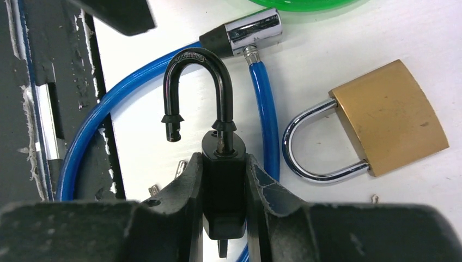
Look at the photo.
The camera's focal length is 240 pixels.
**Can you estimate how wide the large brass padlock actually is? Tell me briefly.**
Something like 0.065 meters.

**Give the true size of the large brass padlock along its longest axis. Tell me briefly.**
About 0.099 meters.

**How much distance separates the camera from the large brass padlock? Tell me briefly.**
Approximately 0.157 meters.

